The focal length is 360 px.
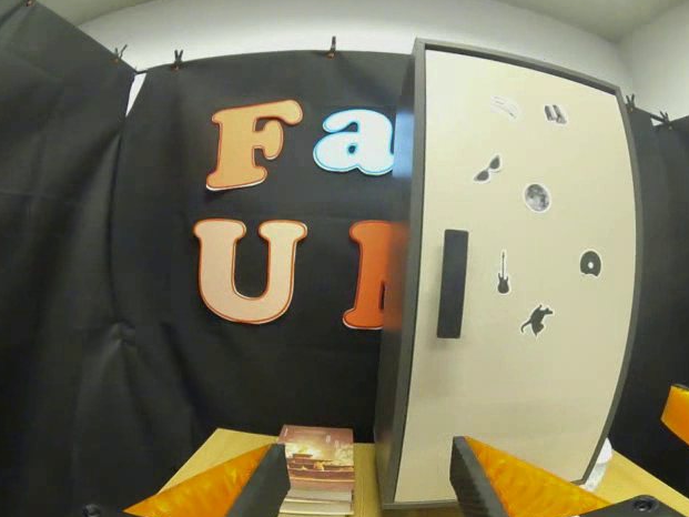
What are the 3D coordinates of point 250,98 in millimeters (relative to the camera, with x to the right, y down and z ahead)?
(-305, -588, 1007)

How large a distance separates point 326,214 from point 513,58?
64.5 centimetres

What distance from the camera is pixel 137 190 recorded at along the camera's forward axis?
0.951 metres

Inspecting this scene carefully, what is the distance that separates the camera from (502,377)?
43.4 cm

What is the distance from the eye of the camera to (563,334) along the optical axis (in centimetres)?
43.1

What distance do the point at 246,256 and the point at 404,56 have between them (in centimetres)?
90.9

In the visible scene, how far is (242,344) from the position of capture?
0.934 m

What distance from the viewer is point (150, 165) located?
967 mm

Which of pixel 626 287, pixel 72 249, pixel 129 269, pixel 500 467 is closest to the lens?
pixel 500 467

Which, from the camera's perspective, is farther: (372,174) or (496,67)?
(372,174)

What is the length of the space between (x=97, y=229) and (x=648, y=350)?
1931 mm

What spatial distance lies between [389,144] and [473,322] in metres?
0.717

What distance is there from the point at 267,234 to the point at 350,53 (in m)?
0.753

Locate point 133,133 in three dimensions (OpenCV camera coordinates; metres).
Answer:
(-0.705, -0.489, 0.971)

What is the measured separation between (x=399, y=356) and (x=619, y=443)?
127.0 centimetres

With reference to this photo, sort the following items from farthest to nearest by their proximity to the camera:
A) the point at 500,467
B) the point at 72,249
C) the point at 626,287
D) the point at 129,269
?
the point at 129,269, the point at 72,249, the point at 626,287, the point at 500,467

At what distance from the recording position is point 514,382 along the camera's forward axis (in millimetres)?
433

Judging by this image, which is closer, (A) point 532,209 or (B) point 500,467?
(B) point 500,467

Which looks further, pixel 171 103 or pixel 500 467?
pixel 171 103

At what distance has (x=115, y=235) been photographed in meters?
0.920

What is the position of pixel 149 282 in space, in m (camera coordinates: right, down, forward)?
(-0.586, 0.069, 0.948)

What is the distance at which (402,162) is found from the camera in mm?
606

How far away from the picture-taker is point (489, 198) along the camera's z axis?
1.465 ft
